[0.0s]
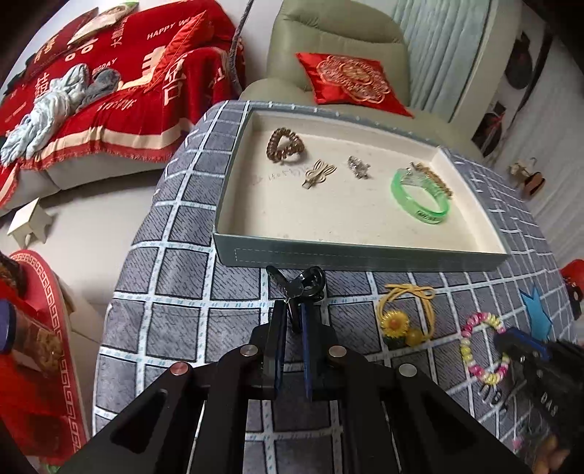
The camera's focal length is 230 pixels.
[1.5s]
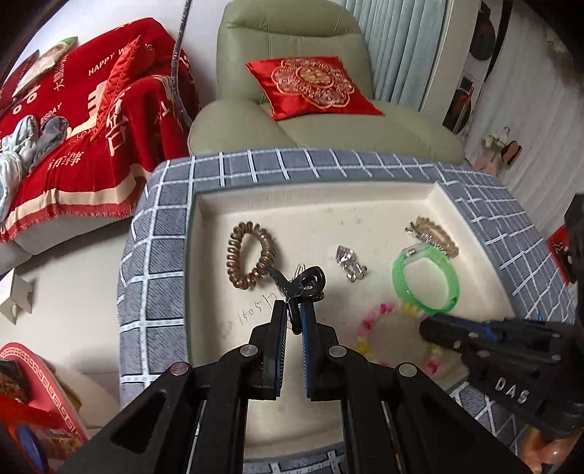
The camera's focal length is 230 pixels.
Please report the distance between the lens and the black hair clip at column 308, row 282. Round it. 13 centimeters
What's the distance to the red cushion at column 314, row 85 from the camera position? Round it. 63 centimeters
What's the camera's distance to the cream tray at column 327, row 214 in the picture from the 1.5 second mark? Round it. 23 centimeters
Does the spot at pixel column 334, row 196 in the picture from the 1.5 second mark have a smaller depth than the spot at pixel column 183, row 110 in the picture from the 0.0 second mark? Yes
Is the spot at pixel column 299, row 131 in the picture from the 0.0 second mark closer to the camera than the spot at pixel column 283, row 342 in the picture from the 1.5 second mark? No
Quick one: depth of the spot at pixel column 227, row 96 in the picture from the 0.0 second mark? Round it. 60 centimeters
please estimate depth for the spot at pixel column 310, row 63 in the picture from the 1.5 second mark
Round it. 66 centimeters
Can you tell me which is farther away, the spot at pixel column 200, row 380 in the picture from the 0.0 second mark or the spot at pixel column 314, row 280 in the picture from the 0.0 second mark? The spot at pixel column 314, row 280 in the picture from the 0.0 second mark
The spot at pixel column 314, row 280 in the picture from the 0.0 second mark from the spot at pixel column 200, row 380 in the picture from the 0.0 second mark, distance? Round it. 9 centimeters
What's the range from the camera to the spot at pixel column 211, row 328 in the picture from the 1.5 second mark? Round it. 15 centimeters
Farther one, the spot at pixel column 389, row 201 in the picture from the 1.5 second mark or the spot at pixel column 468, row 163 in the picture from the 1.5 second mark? The spot at pixel column 468, row 163 in the picture from the 1.5 second mark
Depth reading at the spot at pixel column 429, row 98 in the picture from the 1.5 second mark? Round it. 84 centimeters
